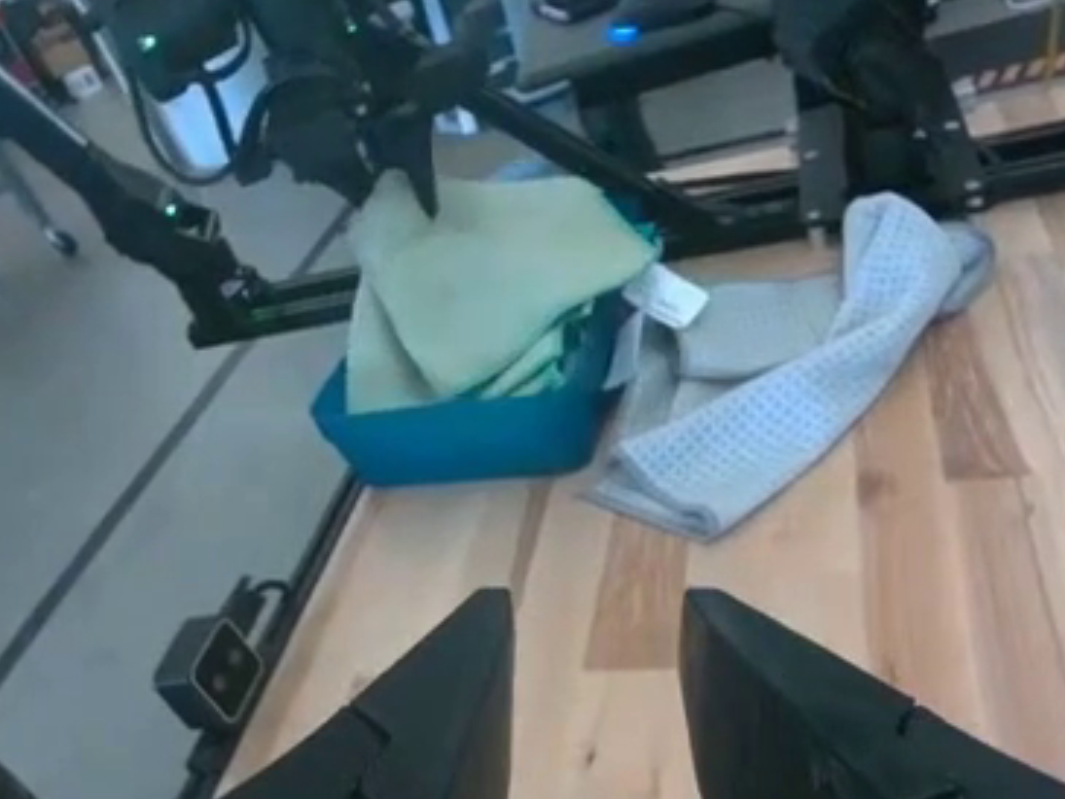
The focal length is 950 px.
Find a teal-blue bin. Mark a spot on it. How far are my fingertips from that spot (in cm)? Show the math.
Where the fingertips would meet: pixel (595, 622), depth ≈ 10.9 cm
Teal-blue bin: pixel (474, 438), depth ≈ 58.7 cm
Forward = object depth − fingertip depth = 58.7 − 10.9 = 47.8 cm
Right of the fingertips ≈ -2.9 cm
Down from the fingertips ≈ -3.2 cm
Distance = √(forward² + right² + down²) = √(47.8² + (-2.9)² + (-3.2)²) = 48.0 cm
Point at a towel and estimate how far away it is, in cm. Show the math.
Position in the image: (757, 383)
Edges: (608, 506), (910, 205)
Size in pixels = √((910 − 608)² + (506 − 205)²) = 426 px
Actual size ≈ 26.2 cm
Depth = focal length × actual size ÷ size in pixels = 950 × 26.2 ÷ 426 = 58.4 cm
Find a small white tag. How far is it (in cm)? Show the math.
Position in the image: (660, 293)
Edges: (637, 280), (698, 314)
Size in pixels = √((698 − 637)² + (314 − 280)²) = 70 px
Actual size ≈ 4.5 cm
Depth = focal length × actual size ÷ size in pixels = 950 × 4.5 ÷ 70 = 61.1 cm
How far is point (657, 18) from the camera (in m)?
1.058
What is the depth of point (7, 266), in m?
4.546
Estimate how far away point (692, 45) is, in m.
1.020
